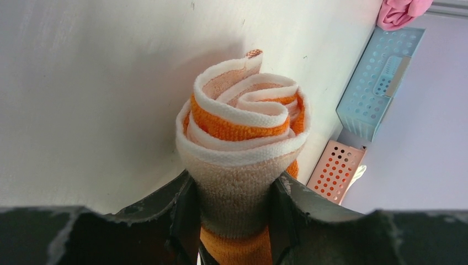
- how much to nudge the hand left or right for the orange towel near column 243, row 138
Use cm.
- Right 0.4 cm
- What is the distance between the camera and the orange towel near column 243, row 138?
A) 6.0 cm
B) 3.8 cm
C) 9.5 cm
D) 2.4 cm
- C
